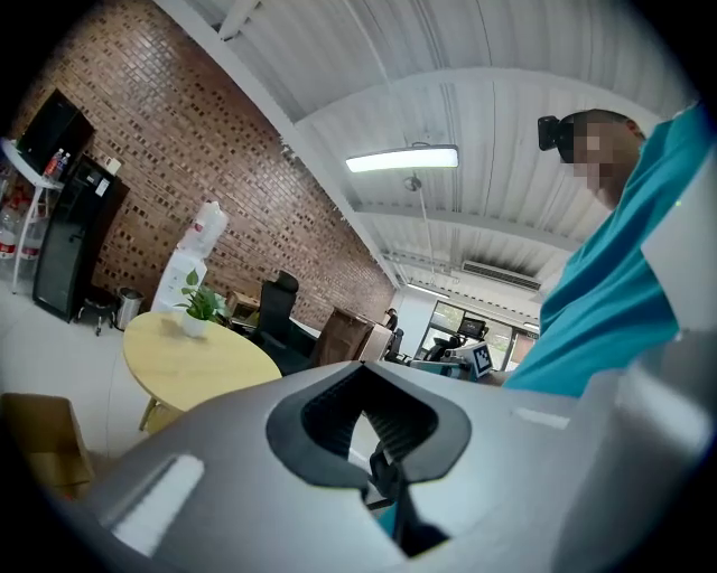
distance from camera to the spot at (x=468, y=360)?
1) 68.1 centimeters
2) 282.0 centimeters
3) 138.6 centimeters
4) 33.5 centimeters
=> 4
